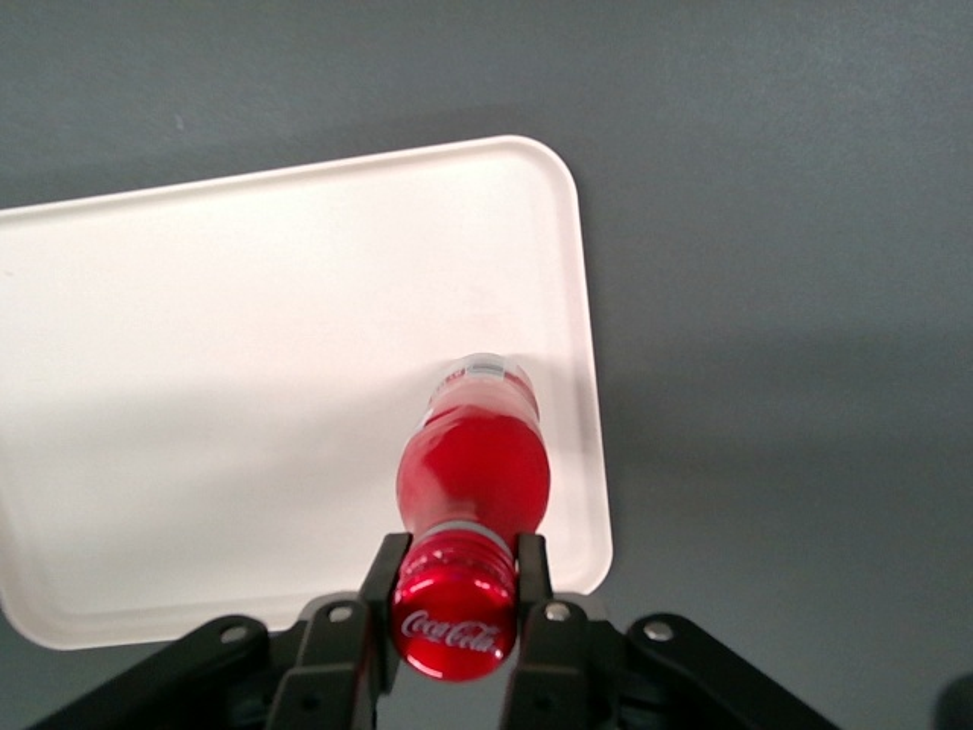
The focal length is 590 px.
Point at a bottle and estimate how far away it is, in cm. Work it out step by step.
Location: (475, 472)
Edge pixels: (401, 514), (540, 521)
Size in pixels = √((540 - 401)² + (521 - 514)²) = 139 px
Real size ≈ 4.1 cm
Distance from the camera = focal length × real size / size in pixels = 590 × 4.1 / 139 = 17.4 cm
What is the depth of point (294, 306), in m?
0.286
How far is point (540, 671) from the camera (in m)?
0.084
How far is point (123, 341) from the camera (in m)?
0.293
